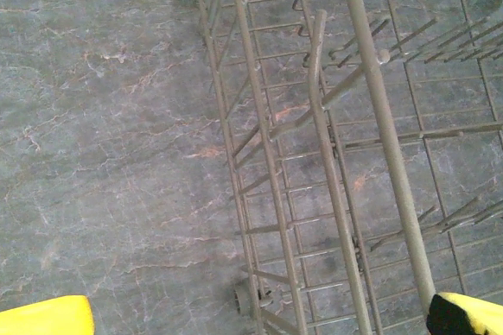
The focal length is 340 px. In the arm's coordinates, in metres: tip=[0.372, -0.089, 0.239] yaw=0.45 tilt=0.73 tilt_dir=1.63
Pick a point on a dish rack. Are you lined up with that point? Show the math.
Dish rack: pixel (376, 205)
Where the gripper would land if it went straight down: (182, 275)
Error right in the picture ≈ 0.207 m
Error up in the picture ≈ 0.069 m
Picture right, in the arm's axes = (cos(yaw), sin(yaw)) = (cos(0.45), sin(0.45)) = (0.900, 0.435)
Picture up, in the arm's axes = (-sin(yaw), cos(yaw)) = (-0.435, 0.900)
Move = error right * picture right + error up * picture up = 0.207 * (0.900, 0.435) + 0.069 * (-0.435, 0.900) = (0.156, 0.152) m
Target = tip + move = (0.372, -0.089) + (0.156, 0.152) = (0.528, 0.063) m
Length of the move = sqrt(0.156^2 + 0.152^2) = 0.218 m
Lined up (within 0.02 m)? 0.218 >= 0.02, so no
